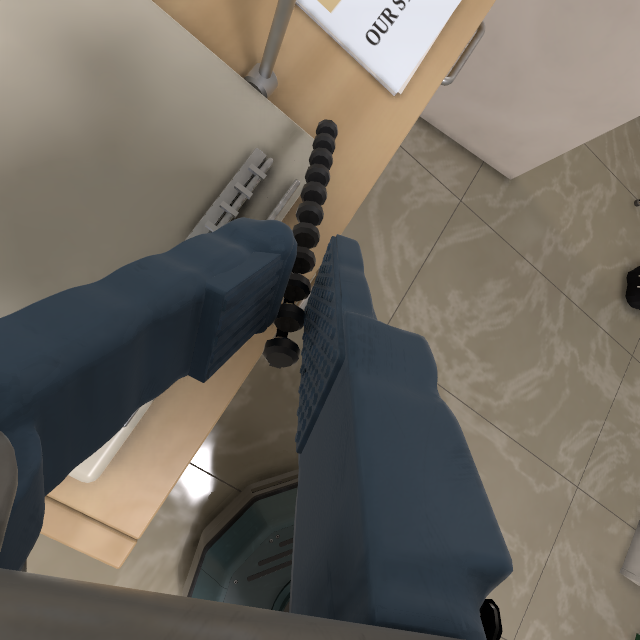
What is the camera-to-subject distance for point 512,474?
1312 millimetres

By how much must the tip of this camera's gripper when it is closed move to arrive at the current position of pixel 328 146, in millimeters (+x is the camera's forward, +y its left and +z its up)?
(63, -6, 72)

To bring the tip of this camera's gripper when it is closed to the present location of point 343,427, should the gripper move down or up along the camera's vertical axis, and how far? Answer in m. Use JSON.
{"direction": "down", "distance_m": 0.035}

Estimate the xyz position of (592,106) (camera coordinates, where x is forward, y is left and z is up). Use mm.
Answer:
(1003, -676, 530)

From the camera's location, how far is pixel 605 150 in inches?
60.28

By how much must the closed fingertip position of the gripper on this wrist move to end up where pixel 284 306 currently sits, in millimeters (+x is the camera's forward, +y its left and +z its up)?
(-8, 10, -12)

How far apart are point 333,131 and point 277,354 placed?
0.469 feet

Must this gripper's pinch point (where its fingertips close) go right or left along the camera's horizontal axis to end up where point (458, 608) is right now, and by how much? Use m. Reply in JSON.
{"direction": "right", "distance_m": 0.017}

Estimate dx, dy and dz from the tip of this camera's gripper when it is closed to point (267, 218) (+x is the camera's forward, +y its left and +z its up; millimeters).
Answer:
(93, 29, 43)

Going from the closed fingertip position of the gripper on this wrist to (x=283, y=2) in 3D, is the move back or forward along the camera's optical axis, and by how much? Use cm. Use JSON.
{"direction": "forward", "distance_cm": 5.0}

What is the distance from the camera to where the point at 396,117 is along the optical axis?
308 millimetres

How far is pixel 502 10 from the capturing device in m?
0.879

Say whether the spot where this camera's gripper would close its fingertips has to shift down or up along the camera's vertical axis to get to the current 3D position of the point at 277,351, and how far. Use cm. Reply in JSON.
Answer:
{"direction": "down", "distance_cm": 2.7}

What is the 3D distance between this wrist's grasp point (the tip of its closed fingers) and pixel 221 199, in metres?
0.115

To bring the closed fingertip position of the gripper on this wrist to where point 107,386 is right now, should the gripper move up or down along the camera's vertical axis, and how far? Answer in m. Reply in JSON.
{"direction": "down", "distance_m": 0.028}

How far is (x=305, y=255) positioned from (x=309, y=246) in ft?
0.050

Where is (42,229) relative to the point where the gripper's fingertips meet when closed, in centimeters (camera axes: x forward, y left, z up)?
(6.2, 14.0, 2.9)

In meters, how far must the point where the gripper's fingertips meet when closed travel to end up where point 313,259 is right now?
0.012

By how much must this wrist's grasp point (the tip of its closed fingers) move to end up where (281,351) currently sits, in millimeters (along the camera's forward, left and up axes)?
(-18, 11, -27)

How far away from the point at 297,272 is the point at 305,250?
0.40 inches
